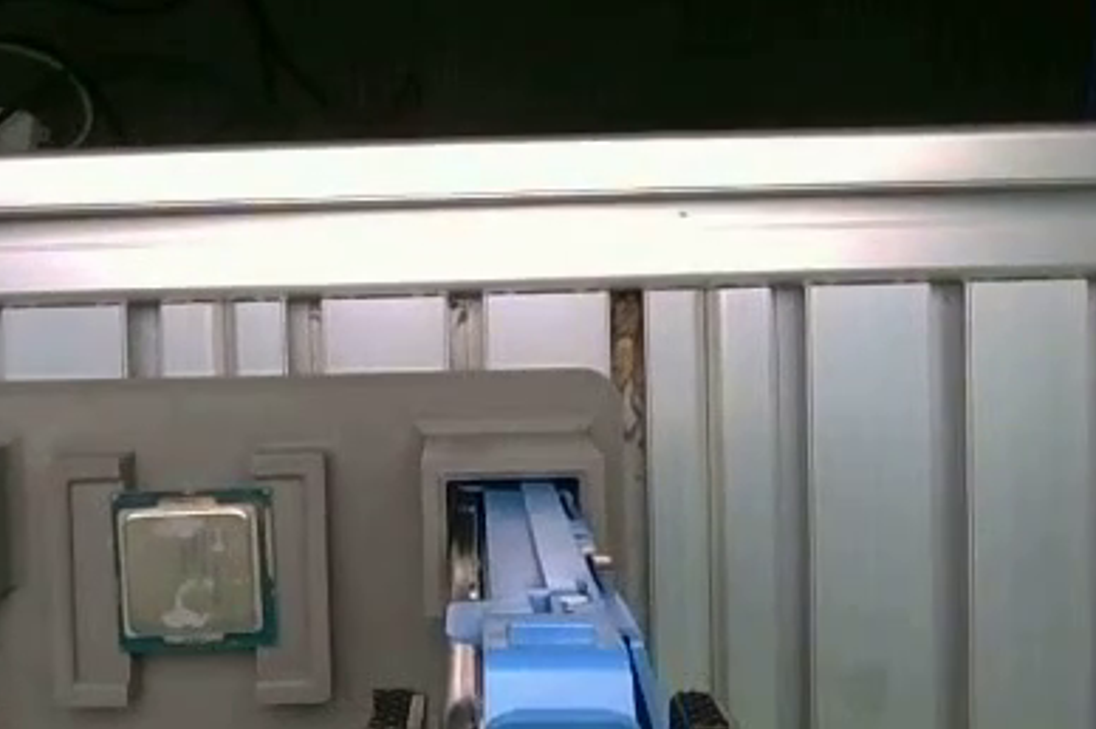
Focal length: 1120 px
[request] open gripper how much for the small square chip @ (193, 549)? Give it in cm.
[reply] 3.5 centimetres
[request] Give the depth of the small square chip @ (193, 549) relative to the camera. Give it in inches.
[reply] 10.1 inches
